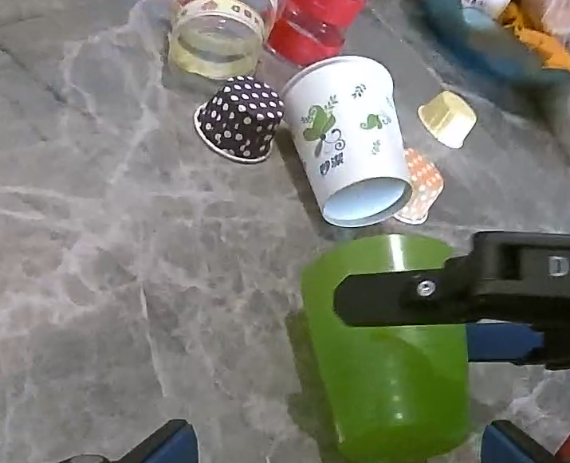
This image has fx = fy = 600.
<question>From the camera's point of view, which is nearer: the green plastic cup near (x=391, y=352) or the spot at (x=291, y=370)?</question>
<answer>The green plastic cup near (x=391, y=352)</answer>
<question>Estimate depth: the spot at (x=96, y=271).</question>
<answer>Around 24.0 cm</answer>
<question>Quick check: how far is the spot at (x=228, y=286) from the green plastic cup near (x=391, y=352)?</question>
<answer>Around 8.6 cm</answer>
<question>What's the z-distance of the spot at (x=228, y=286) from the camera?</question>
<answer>Around 27.1 cm</answer>
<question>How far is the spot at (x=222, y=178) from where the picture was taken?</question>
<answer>Around 31.6 cm</answer>
